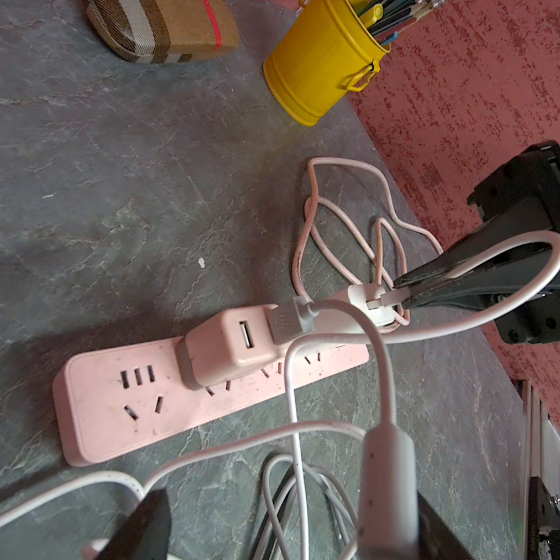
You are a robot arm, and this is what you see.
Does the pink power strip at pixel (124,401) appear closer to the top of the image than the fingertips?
Yes.
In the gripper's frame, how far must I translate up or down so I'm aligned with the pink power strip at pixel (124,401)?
0.028 metres down.
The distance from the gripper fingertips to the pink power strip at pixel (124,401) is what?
0.100 metres.
